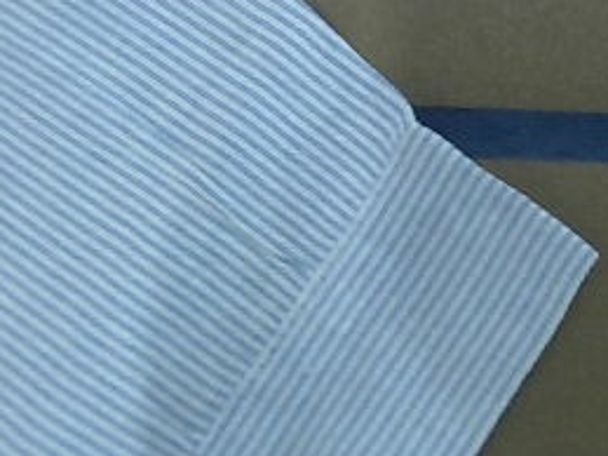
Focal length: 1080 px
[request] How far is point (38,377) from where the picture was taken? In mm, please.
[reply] 216 millimetres.
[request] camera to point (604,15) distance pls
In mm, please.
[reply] 209 millimetres.
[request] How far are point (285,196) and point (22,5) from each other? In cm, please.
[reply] 6.8 centimetres.
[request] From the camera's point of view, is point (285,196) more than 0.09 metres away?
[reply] Yes.
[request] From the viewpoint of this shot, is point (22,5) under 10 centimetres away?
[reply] No.
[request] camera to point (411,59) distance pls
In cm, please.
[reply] 21.7 centimetres.
